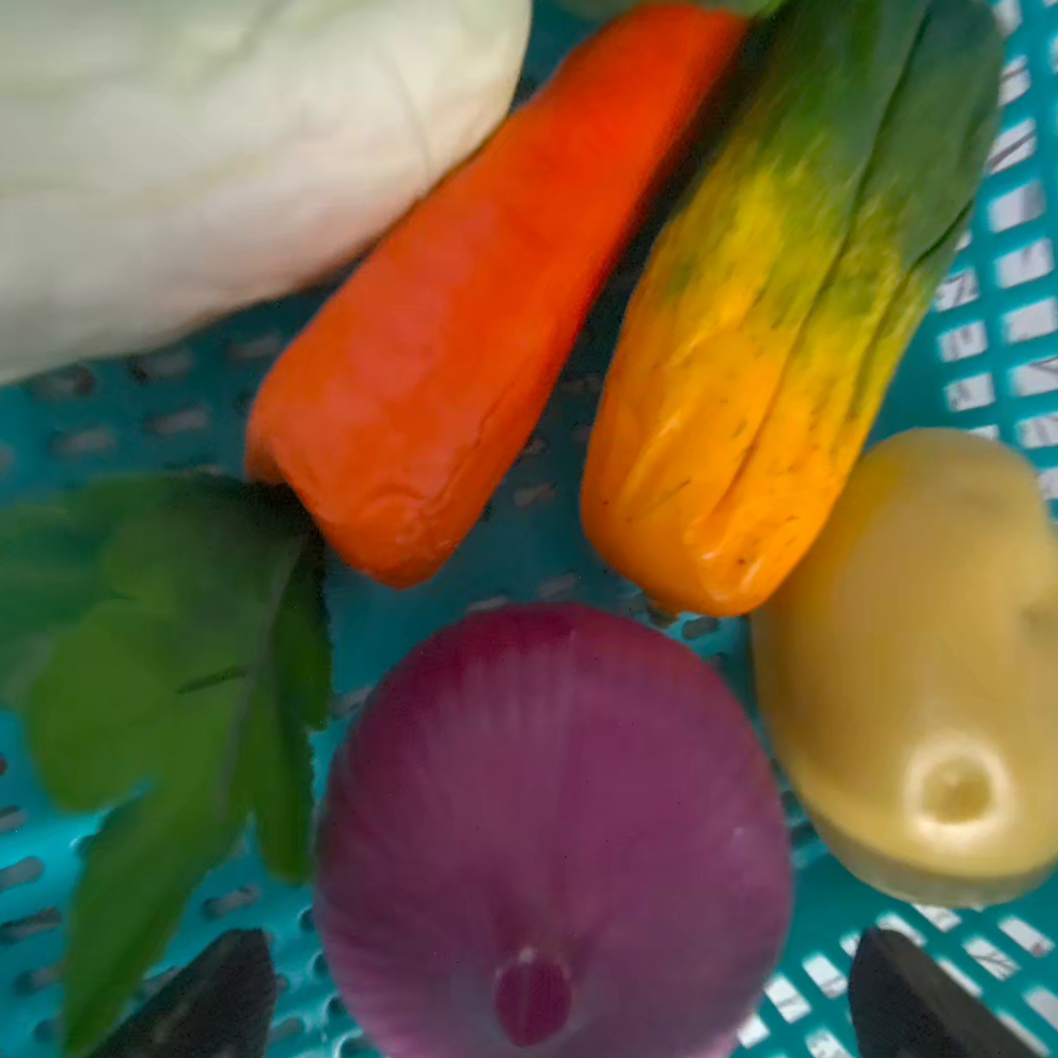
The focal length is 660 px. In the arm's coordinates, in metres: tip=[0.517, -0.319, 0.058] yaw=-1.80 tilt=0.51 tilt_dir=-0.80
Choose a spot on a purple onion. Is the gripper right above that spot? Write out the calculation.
Purple onion: pixel (554, 887)
Going straight down, the gripper lands at: (555, 970)
Gap right in the image: about -0.002 m
Gap up in the image: about 0.015 m
Image right, in the arm's axes = (cos(yaw), sin(yaw)) = (cos(-1.80), sin(-1.80)) = (-0.227, -0.974)
Image up, in the arm's axes = (-sin(yaw), cos(yaw)) = (0.974, -0.227)
Move = gap right * image right + gap up * image up = -0.002 * (-0.227, -0.974) + 0.015 * (0.974, -0.227) = (0.015, -0.001) m
Goal = tip + move = (0.517, -0.319) + (0.015, -0.001) = (0.532, -0.320) m
Length of the move = sqrt(0.015^2 + (-0.001)^2) = 0.015 m
Lined up (within 0.02 m)? 0.015 < 0.02, so yes
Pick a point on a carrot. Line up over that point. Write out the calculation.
Carrot: pixel (409, 387)
Going straight down, the gripper lands at: (555, 970)
Gap right in the image: about -0.019 m
Gap up in the image: about 0.077 m
Image right, in the arm's axes = (cos(yaw), sin(yaw)) = (cos(-1.80), sin(-1.80)) = (-0.227, -0.974)
Image up, in the arm's axes = (-sin(yaw), cos(yaw)) = (0.974, -0.227)
Move = gap right * image right + gap up * image up = -0.019 * (-0.227, -0.974) + 0.077 * (0.974, -0.227) = (0.079, 0.001) m
Goal = tip + move = (0.517, -0.319) + (0.079, 0.001) = (0.596, -0.318) m
Length of the move = sqrt(0.079^2 + 0.001^2) = 0.079 m
Lined up to begin with (within 0.02 m)? 0.079 >= 0.02, so no
